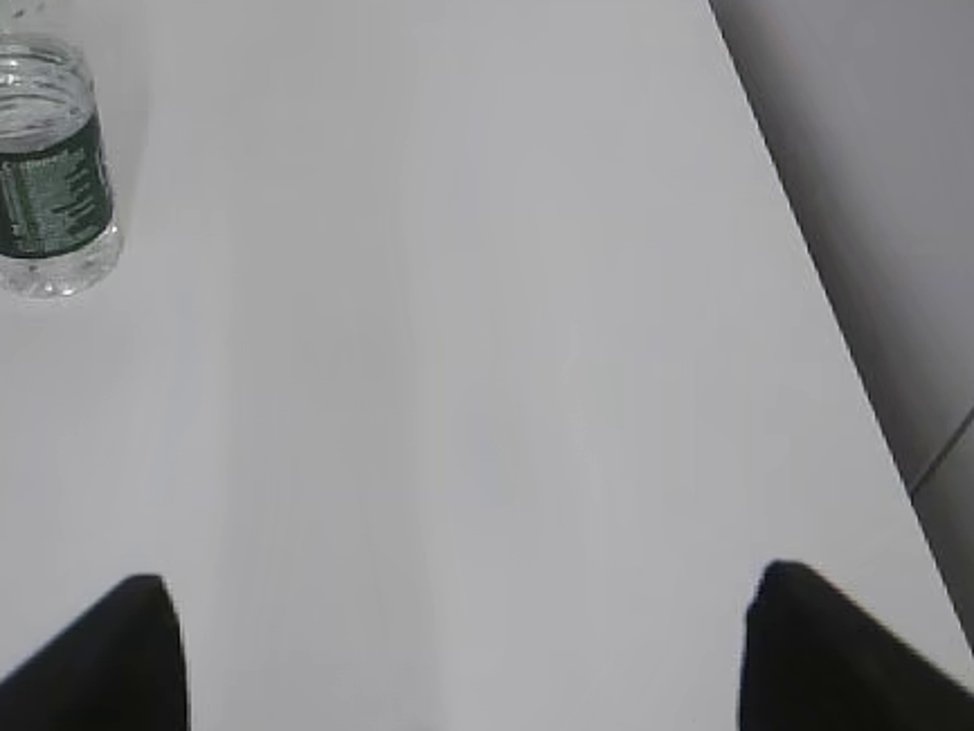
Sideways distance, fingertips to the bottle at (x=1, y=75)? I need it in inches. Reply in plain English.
Compared with the fingertips, the bottle at (x=1, y=75) sits off to the side by 6.0 inches left.

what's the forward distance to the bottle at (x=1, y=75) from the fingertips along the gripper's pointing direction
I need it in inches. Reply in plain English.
The along-axis distance from the fingertips to the bottle at (x=1, y=75) works out to 11.4 inches.

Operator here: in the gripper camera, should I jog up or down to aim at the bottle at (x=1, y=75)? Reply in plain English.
To line up on the bottle at (x=1, y=75), the camera view shows the gripper should go up.

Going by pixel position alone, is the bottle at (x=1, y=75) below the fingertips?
No.

